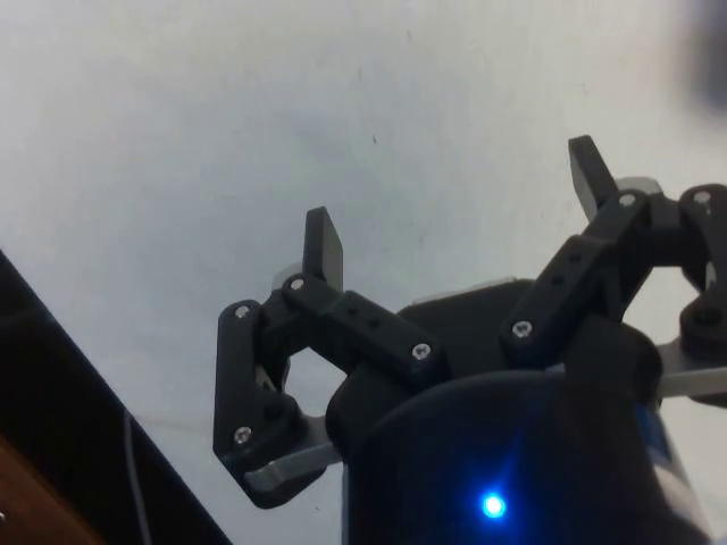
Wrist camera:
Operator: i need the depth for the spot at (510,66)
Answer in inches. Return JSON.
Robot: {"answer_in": 15.5}
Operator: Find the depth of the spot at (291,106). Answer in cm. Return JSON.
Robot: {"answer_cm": 42.0}
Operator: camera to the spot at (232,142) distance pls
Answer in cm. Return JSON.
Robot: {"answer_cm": 44.1}
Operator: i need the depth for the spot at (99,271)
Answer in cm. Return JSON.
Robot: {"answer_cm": 52.7}
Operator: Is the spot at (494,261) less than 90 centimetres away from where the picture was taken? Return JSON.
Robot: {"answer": true}
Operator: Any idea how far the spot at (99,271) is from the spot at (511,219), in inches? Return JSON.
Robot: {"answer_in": 12.1}
